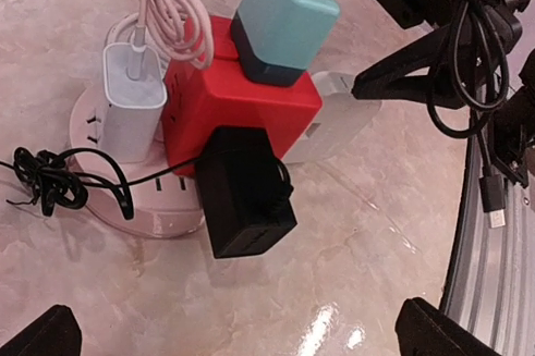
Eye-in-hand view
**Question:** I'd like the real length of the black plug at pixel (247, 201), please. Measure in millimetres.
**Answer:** 57 mm

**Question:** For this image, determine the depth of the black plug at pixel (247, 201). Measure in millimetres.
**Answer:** 146 mm

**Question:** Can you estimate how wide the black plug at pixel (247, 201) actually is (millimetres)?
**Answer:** 40 mm

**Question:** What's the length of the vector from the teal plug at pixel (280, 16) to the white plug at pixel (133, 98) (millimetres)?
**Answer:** 69 mm

